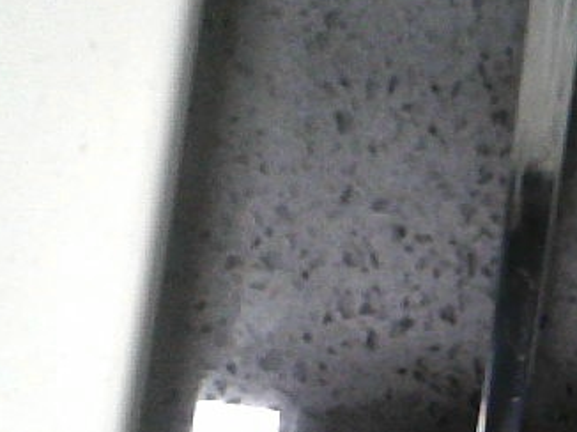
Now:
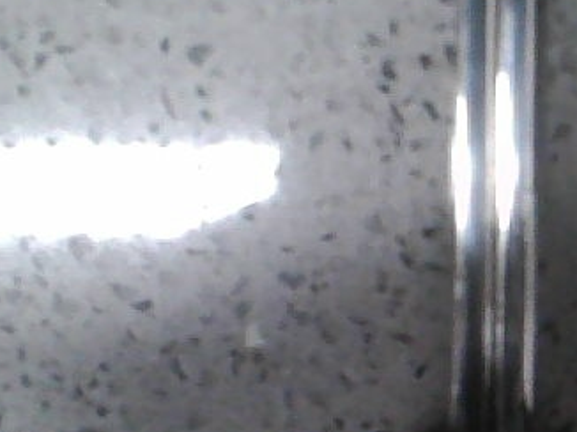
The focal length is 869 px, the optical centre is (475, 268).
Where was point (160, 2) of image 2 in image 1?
out of view
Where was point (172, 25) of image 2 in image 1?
out of view
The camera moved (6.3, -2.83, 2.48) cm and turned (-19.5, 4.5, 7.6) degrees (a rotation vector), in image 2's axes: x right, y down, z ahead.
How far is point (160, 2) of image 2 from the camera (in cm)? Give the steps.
Match in image 1: out of view, so can't triangulate
Depth: about 9.9 cm
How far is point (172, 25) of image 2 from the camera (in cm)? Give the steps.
Match in image 1: out of view, so can't triangulate
Depth: about 10.0 cm
